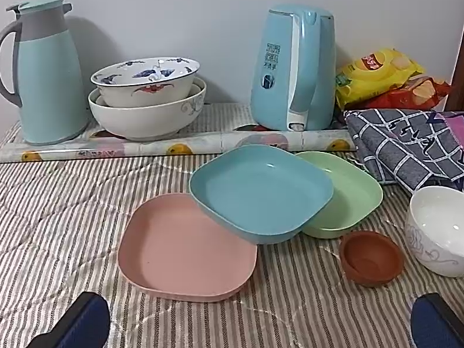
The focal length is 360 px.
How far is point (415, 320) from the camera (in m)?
0.106
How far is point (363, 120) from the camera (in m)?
0.526
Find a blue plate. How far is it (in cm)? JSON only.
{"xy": [259, 191], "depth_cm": 41.9}
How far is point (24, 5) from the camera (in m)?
0.413
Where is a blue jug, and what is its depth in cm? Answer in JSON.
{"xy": [295, 74], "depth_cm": 52.0}
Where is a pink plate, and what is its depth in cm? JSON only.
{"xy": [174, 252], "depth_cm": 38.2}
